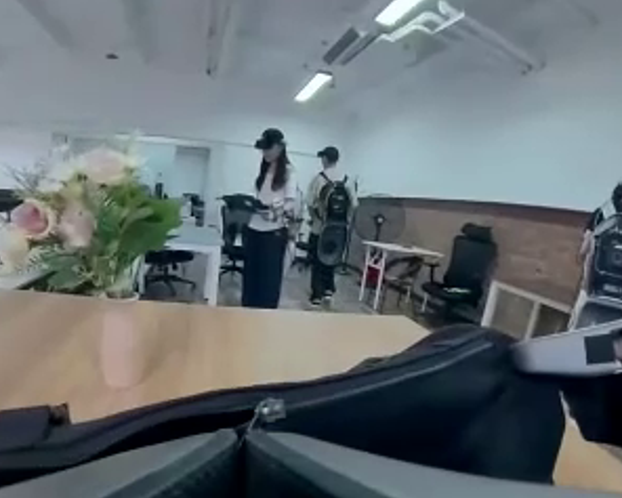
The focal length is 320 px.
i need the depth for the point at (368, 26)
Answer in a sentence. Relative to the camera, the point at (368, 26) sits at a depth of 2.76 m.
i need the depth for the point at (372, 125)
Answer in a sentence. Relative to the camera, the point at (372, 125) sits at a depth of 5.27 m.
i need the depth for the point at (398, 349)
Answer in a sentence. Relative to the camera, the point at (398, 349) sits at a depth of 0.68 m.
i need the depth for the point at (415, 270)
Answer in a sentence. Relative to the camera, the point at (415, 270) sits at a depth of 3.74 m.
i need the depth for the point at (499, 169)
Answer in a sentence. Relative to the camera, the point at (499, 169) sits at a depth of 3.22 m.
